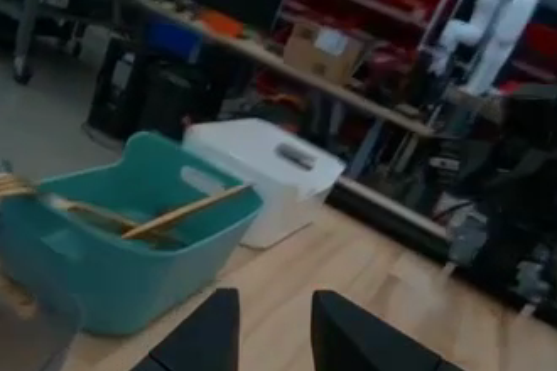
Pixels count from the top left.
Does the TCP fall short of the white bin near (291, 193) after 20 centimeters along its heading? Write 1 for yes and 0 for no. -> 1
Where does the white bin sit, left or right, with respect to the gripper? -> right
